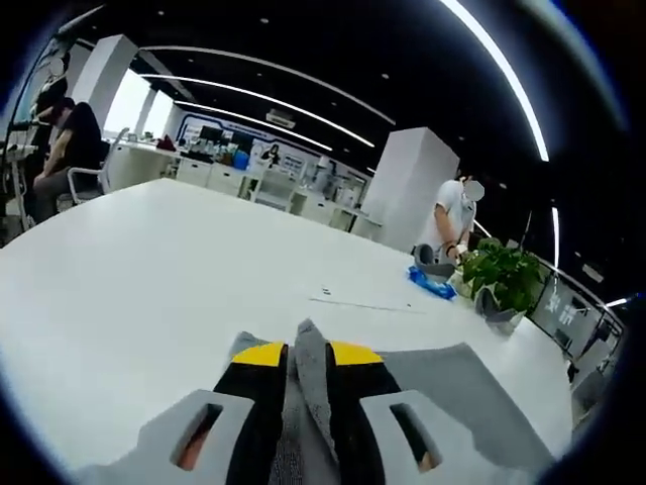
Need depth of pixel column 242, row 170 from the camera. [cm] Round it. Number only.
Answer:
291
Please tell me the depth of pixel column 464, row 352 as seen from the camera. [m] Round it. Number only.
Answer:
0.28
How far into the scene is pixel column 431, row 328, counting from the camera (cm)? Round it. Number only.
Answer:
34
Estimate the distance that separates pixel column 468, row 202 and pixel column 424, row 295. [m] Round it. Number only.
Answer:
1.37
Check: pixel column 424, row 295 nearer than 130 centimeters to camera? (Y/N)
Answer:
Y
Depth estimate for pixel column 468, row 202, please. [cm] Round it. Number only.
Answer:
138
